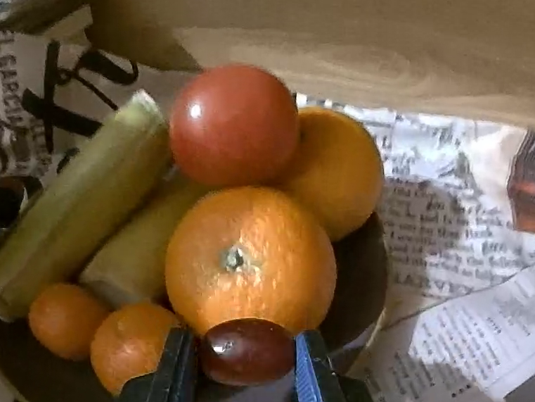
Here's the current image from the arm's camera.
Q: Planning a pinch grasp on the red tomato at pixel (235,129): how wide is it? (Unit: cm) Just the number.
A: 5
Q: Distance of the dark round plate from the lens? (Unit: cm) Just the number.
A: 15
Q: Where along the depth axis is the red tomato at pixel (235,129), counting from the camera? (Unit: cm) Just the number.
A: 15
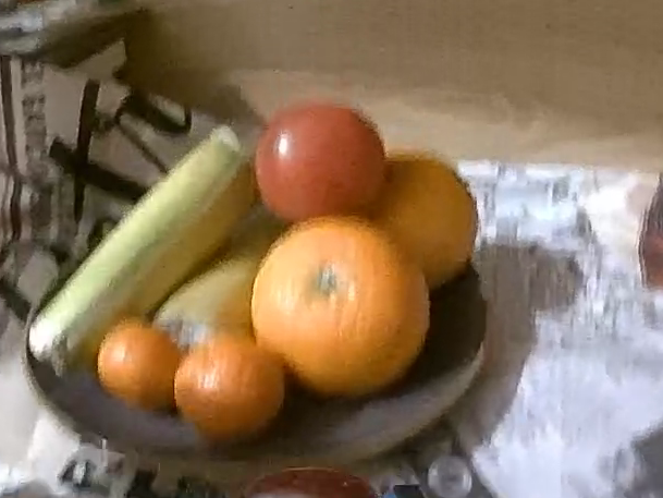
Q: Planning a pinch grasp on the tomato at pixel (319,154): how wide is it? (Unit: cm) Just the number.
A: 5
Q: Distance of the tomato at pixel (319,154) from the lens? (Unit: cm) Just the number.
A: 23
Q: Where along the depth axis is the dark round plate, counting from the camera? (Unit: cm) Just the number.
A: 23
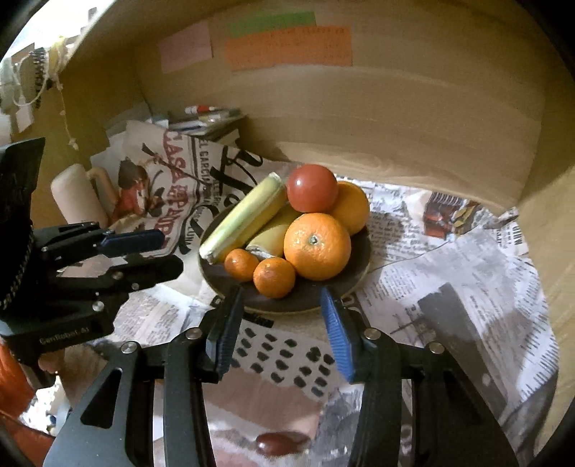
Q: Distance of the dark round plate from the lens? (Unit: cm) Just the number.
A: 20
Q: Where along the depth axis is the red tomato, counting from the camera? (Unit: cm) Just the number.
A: 19
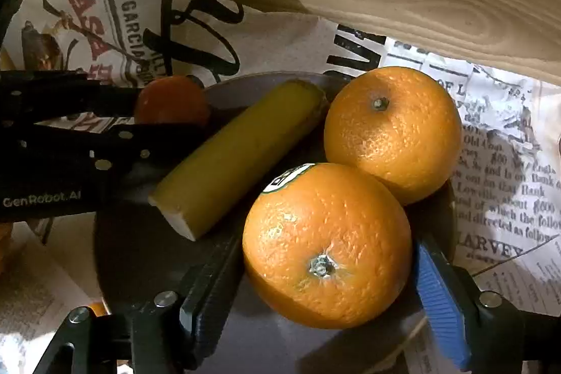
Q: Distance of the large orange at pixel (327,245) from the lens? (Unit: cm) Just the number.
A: 10
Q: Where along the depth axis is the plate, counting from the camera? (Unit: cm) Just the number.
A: 11
